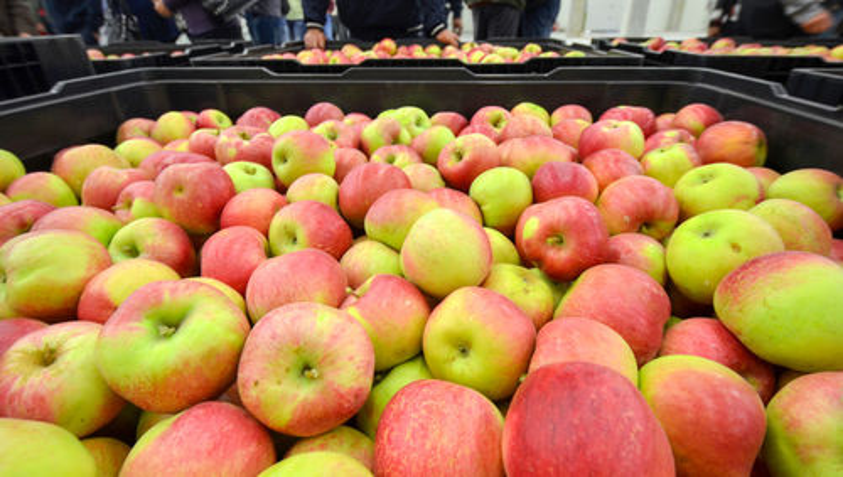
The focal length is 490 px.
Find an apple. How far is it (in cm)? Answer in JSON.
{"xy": [172, 346], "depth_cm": 24.6}
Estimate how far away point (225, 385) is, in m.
0.260
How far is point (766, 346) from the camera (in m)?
0.260
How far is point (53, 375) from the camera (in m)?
0.246
